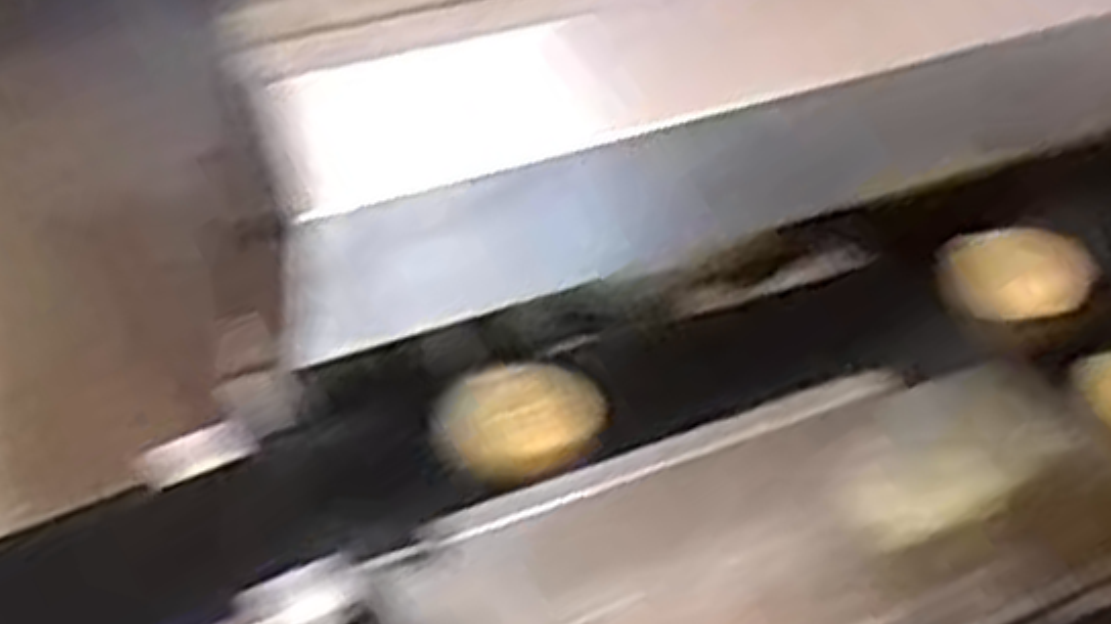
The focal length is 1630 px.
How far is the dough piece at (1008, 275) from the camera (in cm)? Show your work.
Endpoints: (939, 283), (1096, 263)
Real size ≈ 10.8 cm
Apparent size = √((1096 - 939)² + (283 - 263)²) = 158 px
Depth = focal length × real size / apparent size = 1630 × 10.8 / 158 = 111.4 cm
